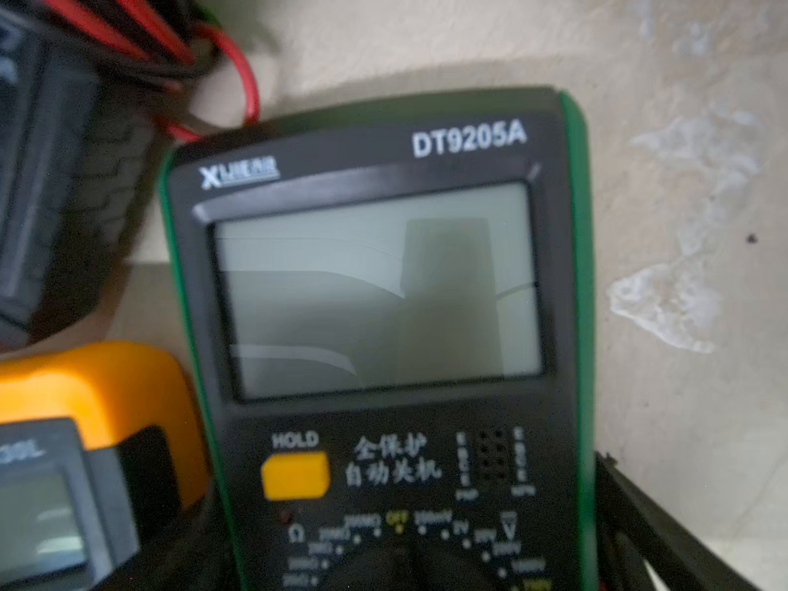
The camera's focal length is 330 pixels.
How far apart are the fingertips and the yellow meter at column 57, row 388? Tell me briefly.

It's 9 cm.

